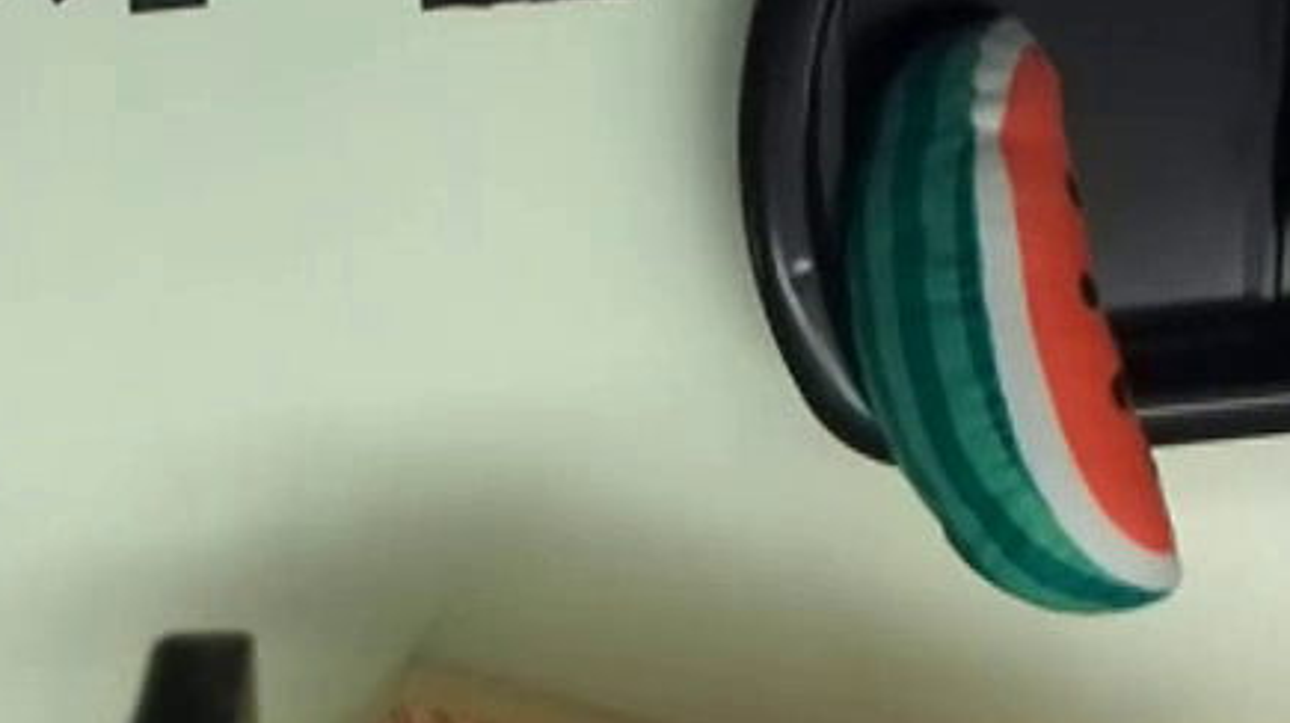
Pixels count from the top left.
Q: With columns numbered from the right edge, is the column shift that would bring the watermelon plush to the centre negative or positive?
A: Positive.
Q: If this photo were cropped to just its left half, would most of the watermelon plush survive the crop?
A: No.
